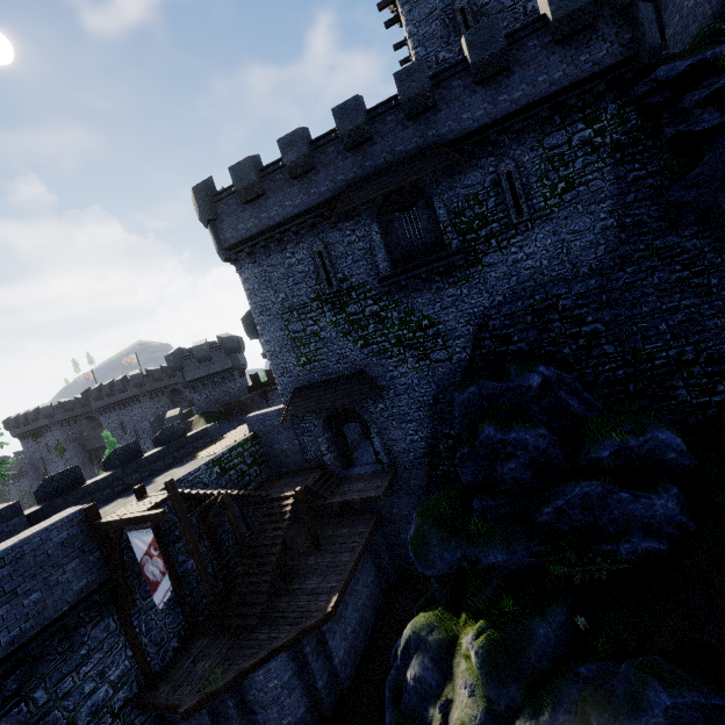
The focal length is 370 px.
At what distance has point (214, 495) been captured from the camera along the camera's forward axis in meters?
16.2

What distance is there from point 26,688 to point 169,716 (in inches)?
205

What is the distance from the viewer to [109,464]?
1857 cm

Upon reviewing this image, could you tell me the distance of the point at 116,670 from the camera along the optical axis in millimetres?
12711

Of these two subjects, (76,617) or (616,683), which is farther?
(76,617)

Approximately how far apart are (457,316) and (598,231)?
259 inches

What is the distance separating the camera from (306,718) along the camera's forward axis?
13530 mm

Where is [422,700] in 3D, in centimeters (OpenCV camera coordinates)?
(203, 1139, 1246)

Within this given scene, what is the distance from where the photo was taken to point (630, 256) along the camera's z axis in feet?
48.9

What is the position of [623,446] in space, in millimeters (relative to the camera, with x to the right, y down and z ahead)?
(8911, 2871, 12580)

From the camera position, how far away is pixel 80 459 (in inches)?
2329

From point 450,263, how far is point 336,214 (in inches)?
226

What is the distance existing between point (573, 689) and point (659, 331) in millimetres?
12686

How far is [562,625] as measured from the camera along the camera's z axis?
11605 mm

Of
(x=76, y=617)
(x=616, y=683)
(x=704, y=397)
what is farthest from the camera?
(x=704, y=397)

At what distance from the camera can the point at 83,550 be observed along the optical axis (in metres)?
12.3

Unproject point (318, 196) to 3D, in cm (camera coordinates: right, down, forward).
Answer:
(-212, -810, 1826)

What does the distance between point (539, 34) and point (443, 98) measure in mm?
3979

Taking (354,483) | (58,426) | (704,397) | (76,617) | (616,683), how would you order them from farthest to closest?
1. (58,426)
2. (354,483)
3. (704,397)
4. (76,617)
5. (616,683)

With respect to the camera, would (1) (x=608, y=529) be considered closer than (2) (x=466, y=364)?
Yes

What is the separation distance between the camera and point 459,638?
12.5 metres

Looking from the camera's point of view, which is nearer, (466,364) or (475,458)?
(475,458)

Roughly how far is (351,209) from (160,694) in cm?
2015
